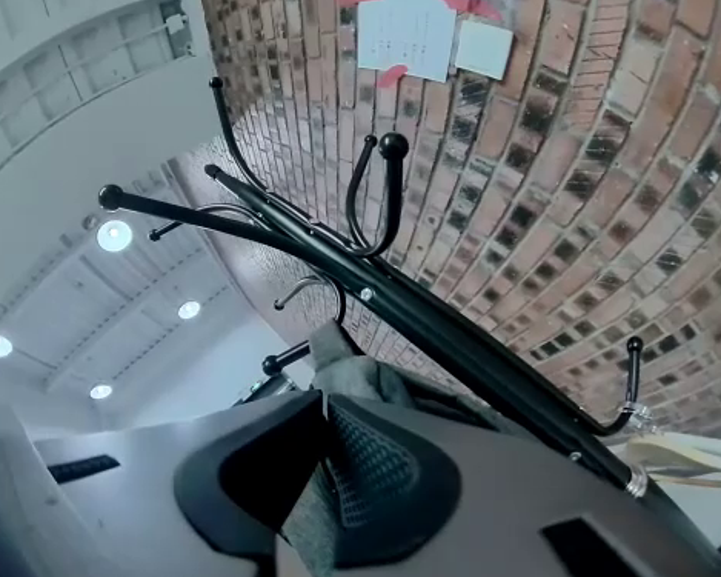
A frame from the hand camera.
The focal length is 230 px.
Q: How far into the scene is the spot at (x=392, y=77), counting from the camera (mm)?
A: 383 mm
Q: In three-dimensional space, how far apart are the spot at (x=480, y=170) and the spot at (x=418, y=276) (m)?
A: 0.406 m
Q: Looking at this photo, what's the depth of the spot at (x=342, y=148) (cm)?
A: 60.7 cm
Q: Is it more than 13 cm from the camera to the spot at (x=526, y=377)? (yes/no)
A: yes
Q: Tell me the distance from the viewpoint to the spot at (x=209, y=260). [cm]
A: 473.6 cm
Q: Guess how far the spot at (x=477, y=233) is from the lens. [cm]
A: 52.9 cm
